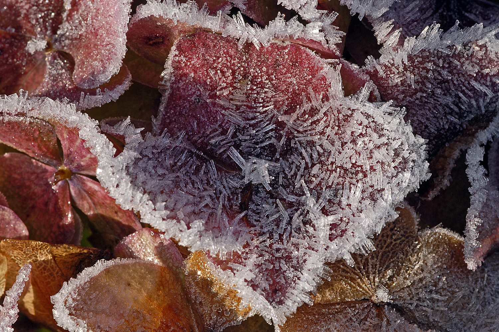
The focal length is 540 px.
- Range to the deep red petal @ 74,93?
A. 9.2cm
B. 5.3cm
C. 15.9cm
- B. 5.3cm
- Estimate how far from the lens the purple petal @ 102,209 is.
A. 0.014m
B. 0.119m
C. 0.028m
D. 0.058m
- D. 0.058m
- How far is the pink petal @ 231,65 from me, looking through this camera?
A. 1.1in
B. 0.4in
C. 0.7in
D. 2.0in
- D. 2.0in
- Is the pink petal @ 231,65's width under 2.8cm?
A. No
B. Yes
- B. Yes
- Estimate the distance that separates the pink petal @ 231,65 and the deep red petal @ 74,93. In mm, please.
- 16mm
